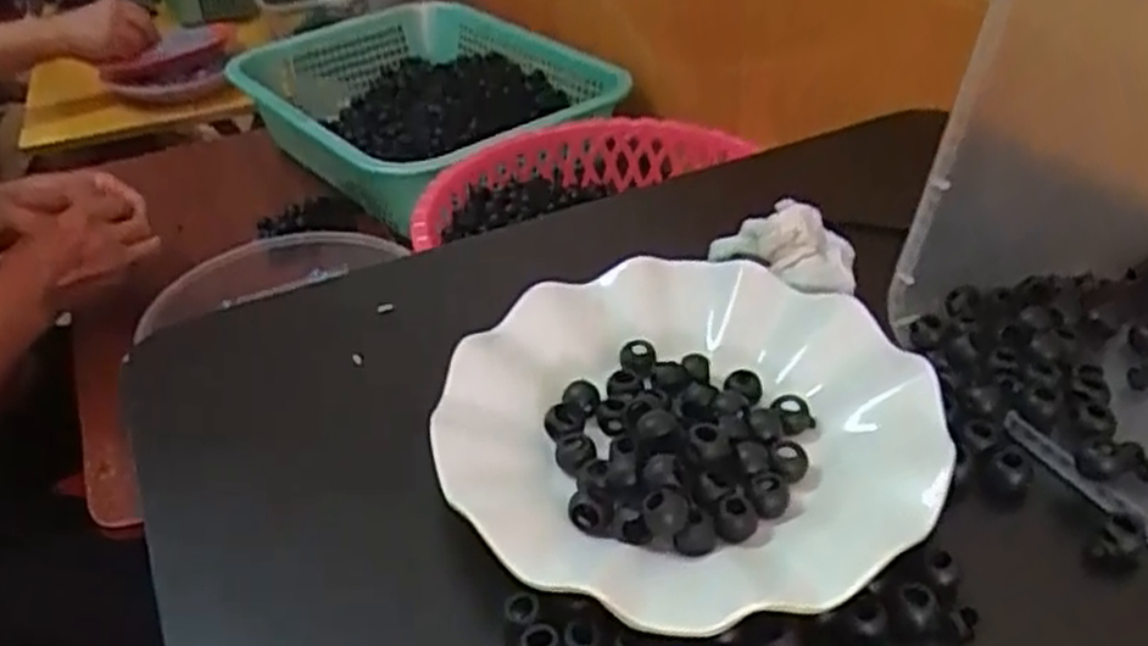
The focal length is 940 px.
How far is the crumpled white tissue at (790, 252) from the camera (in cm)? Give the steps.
Edge pixels: (711, 242), (855, 289)
Real size ≈ 6.9 cm
Size in pixels = √((855 - 711)² + (289 - 242)²) = 151 px
Distance = focal length × real size / size in pixels = 940 × 6.9 / 151 = 43.0 cm
